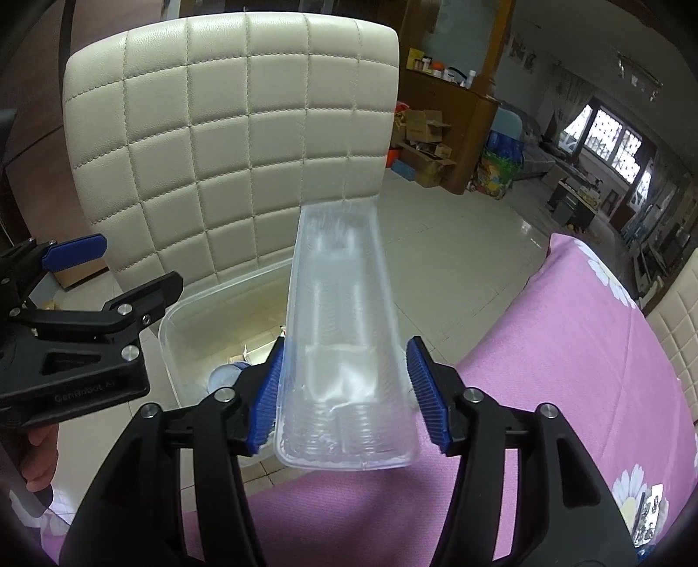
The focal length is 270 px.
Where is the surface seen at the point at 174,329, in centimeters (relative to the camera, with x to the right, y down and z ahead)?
(-23.0, 6.7, 29.9)

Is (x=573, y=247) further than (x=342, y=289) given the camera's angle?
Yes

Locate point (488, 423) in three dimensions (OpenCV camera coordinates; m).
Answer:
(0.040, 0.041, 0.061)

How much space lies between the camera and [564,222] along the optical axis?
85.28 inches

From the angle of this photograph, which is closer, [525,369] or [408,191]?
[525,369]

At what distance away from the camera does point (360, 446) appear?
0.327 ft

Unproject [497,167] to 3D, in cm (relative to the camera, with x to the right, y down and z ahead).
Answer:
(129.4, -96.5, 192.0)

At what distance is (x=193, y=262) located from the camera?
28.6cm

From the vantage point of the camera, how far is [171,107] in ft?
0.550

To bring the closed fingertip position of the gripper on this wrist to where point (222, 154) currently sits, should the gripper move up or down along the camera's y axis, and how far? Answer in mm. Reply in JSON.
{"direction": "up", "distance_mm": 165}

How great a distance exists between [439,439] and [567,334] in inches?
8.72

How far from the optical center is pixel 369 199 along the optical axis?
0.383 metres

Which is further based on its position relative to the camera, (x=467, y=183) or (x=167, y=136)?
(x=467, y=183)

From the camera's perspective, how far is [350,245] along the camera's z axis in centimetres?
16.8

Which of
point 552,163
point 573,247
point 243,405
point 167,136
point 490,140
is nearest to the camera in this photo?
point 243,405

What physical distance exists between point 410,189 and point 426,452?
1.976 m

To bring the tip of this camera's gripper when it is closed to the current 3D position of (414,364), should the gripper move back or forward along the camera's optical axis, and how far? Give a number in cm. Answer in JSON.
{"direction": "back", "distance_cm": 2.6}

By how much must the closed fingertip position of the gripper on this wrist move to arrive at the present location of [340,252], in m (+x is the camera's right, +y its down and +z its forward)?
(-0.005, -0.053, 0.034)

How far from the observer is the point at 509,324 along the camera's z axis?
0.203 m

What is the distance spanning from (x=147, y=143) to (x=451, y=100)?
83.47 inches

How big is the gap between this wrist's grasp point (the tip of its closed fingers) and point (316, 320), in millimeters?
24

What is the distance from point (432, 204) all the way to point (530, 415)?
6.255ft

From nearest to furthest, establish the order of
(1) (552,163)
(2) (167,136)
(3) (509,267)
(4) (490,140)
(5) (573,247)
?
(2) (167,136)
(5) (573,247)
(3) (509,267)
(4) (490,140)
(1) (552,163)

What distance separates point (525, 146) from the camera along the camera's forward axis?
289.6 cm

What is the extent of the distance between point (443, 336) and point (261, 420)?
3.701 ft

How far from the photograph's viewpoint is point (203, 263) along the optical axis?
30.0 cm

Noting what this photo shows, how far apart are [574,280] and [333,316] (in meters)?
0.318
